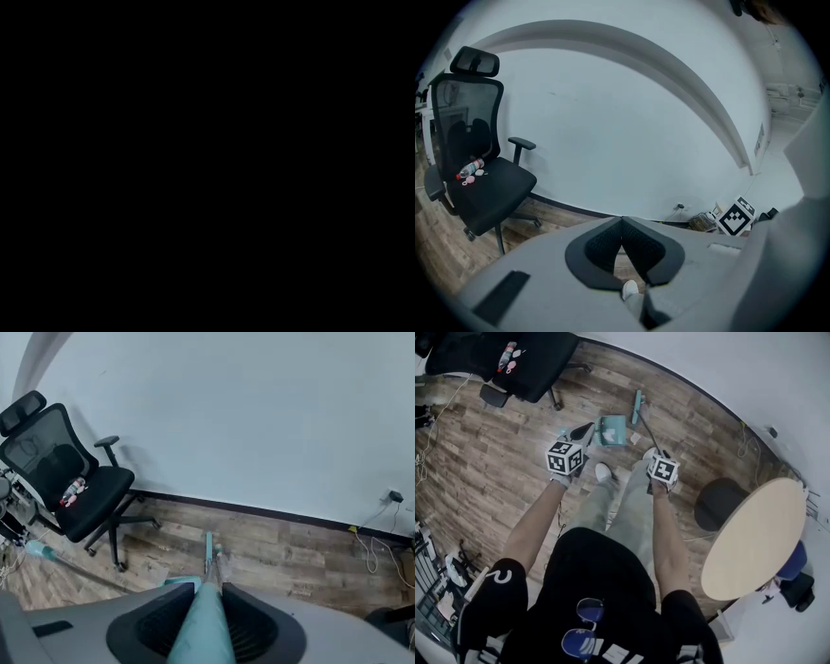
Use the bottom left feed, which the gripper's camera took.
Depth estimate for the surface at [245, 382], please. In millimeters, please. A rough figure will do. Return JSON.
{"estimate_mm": 452}
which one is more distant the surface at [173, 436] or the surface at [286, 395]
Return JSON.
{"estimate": "surface at [173, 436]"}
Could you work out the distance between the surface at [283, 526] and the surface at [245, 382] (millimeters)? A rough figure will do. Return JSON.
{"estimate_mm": 827}
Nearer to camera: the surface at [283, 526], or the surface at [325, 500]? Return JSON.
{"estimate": "surface at [325, 500]"}
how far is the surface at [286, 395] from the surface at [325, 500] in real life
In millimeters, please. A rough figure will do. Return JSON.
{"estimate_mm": 590}
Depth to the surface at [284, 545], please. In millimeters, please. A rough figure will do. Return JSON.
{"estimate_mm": 775}
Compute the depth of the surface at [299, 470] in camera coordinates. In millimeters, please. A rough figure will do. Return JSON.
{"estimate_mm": 620}
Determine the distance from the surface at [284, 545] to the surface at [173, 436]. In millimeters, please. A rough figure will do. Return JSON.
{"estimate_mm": 901}
